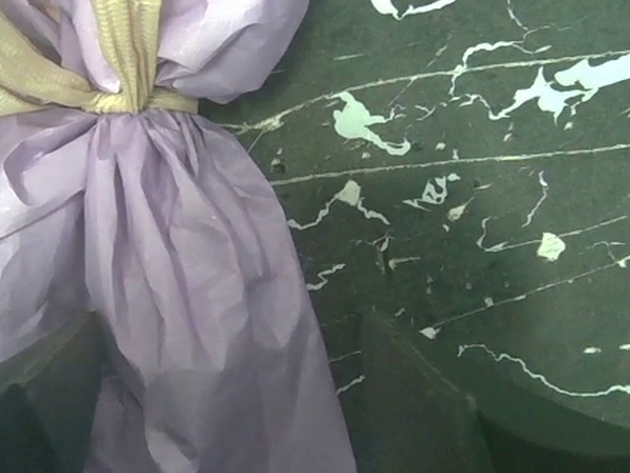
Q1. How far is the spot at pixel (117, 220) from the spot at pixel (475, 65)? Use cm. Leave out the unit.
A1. 9.3

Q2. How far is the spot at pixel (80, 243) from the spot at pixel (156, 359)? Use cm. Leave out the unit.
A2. 3.1

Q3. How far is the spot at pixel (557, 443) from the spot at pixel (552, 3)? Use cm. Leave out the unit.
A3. 11.8

